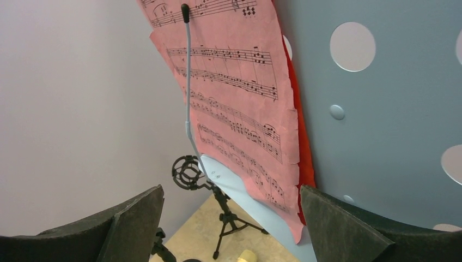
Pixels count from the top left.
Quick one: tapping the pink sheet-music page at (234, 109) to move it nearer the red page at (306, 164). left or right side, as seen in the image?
Left.
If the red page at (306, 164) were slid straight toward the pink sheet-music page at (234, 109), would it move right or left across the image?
Left.
